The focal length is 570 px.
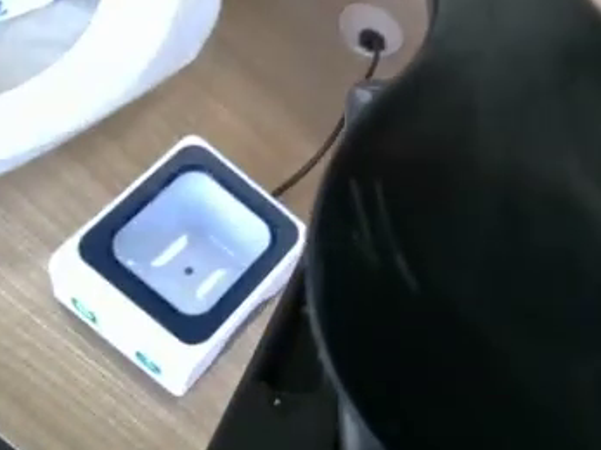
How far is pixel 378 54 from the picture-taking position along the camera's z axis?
494 millimetres

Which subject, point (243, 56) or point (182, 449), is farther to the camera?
point (243, 56)

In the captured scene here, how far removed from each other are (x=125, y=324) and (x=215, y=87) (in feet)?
0.693

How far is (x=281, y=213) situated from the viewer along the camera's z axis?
1.105 ft

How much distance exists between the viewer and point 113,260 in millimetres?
315

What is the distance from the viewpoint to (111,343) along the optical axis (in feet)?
1.161

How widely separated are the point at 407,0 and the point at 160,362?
1.313ft

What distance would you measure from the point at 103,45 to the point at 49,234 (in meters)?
0.118

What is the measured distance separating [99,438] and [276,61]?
299 mm

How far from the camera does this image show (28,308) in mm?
355

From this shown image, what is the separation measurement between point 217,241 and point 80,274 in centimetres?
6.9

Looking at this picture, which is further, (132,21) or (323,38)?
(323,38)

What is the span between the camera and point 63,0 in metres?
0.448

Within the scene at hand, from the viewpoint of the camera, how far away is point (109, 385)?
34.5 cm

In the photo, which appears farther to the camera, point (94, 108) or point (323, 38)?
point (323, 38)

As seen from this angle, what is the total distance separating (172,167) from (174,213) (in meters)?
0.027

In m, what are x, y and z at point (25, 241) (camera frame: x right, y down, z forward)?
(-0.161, 0.010, 0.370)

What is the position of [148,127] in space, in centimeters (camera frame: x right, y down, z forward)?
(-10.2, -6.8, 41.9)

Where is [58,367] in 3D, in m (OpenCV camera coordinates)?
(-0.134, 0.081, 0.345)

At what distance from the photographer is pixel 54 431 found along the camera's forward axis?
1.085 ft

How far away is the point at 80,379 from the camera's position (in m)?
0.344
